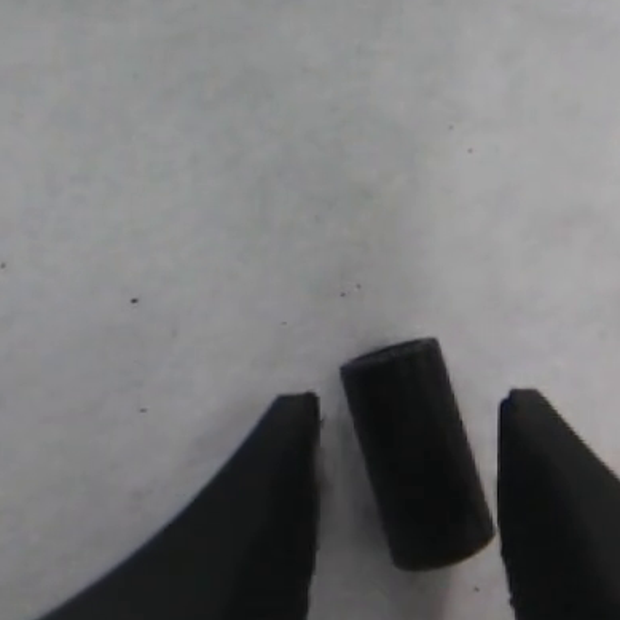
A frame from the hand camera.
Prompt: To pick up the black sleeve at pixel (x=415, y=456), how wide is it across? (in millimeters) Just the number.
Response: 17

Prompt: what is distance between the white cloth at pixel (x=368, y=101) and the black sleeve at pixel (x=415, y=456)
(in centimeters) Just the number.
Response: 6.2

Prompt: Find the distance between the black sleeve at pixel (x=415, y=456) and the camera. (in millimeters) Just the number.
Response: 121

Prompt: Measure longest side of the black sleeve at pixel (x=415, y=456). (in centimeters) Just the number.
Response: 3.4

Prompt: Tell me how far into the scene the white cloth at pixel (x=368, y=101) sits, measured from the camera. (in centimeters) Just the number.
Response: 14.2

